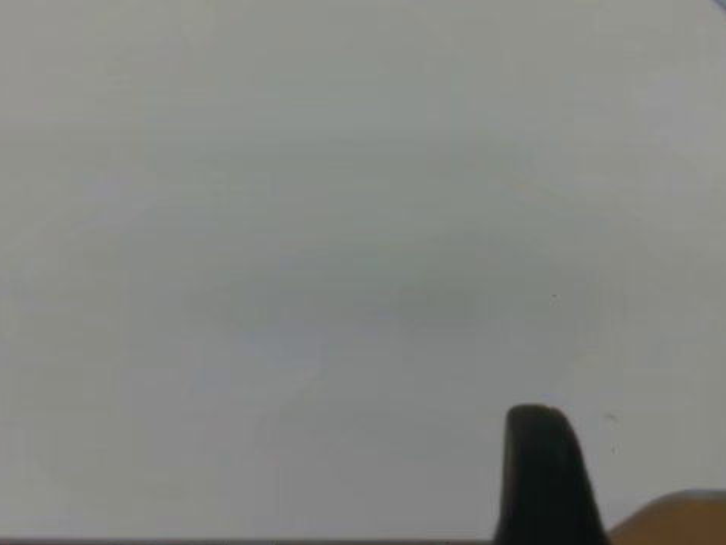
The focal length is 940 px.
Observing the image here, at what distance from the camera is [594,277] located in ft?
1.646

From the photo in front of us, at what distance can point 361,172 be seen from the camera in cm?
53.3

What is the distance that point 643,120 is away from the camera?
0.542 metres

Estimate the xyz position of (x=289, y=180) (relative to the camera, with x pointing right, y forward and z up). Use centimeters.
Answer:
(-4.2, 53.2, 5.2)

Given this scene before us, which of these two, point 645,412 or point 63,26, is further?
point 63,26

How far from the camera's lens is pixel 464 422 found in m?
0.470

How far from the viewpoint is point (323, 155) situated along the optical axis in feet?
1.768

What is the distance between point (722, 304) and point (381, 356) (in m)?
0.182

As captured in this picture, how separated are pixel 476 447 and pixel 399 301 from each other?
0.087 metres

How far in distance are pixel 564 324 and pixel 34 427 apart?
27.2 centimetres

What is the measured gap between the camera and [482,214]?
20.47 inches

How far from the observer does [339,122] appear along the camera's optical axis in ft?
1.799

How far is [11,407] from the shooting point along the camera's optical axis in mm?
479

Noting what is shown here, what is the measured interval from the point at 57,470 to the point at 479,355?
21.6cm

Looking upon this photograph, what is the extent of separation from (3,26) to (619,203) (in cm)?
38.4

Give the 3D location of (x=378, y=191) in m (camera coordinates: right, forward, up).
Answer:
(0.009, 0.528, 0.046)

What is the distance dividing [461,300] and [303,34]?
200 millimetres

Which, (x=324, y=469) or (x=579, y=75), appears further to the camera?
(x=579, y=75)

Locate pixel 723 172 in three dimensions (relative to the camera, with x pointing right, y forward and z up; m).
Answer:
(0.203, 0.527, 0.056)

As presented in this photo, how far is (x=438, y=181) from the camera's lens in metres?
0.529
